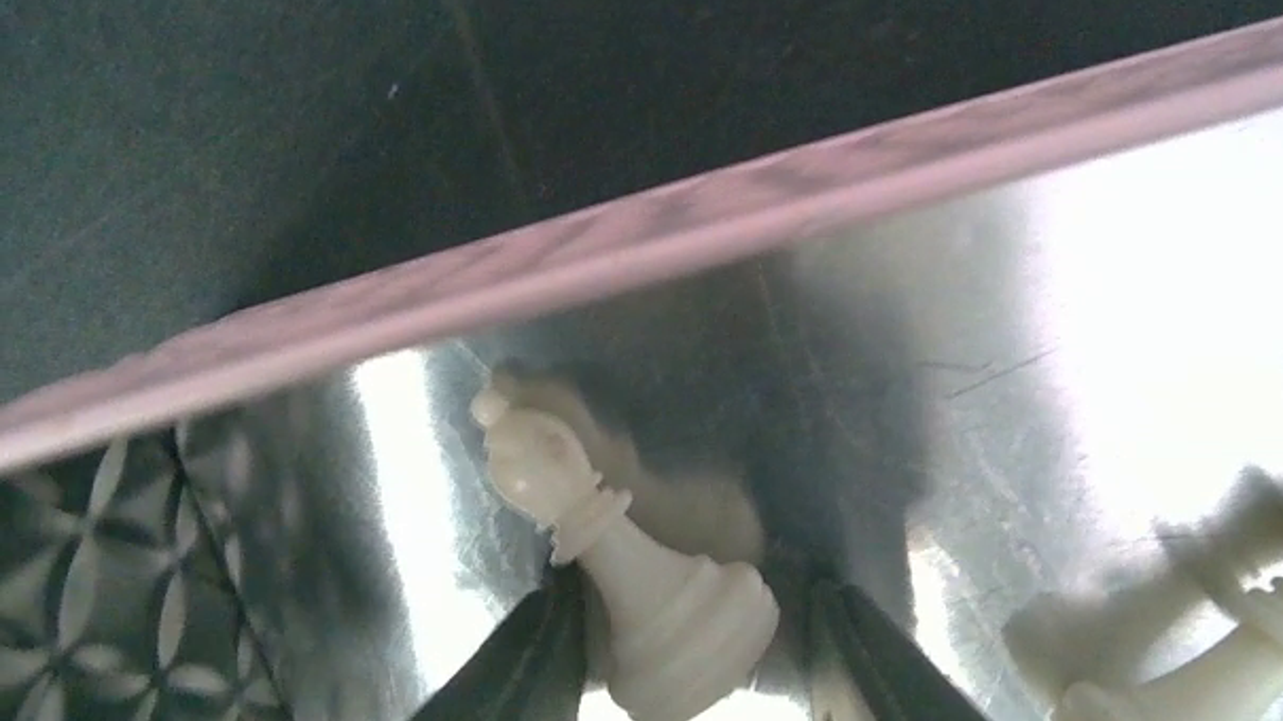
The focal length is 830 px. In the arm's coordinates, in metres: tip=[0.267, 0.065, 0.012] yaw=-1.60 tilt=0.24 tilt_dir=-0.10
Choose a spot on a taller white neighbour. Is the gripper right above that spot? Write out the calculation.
Taller white neighbour: at (690, 620)
Going straight down, the gripper lands at: (694, 630)
Offset right in the image ≈ 0.000 m
Offset up in the image ≈ 0.004 m
Image right, in the arm's axes = (cos(yaw), sin(yaw)) = (cos(-1.60), sin(-1.60)) = (-0.029, -1.000)
Image up, in the arm's axes = (-sin(yaw), cos(yaw)) = (1.000, -0.029)
Move = offset right × image right + offset up × image up = 0.000 × (-0.029, -1.000) + 0.004 × (1.000, -0.029) = (0.004, 0.000) m
Goal = tip + move = (0.267, 0.065) + (0.004, 0.000) = (0.271, 0.065) m
Length of the move = √(0.004² + 0.000²) = 0.004 m
Lined up (within 0.02 m)? 0.004 < 0.02, so yes
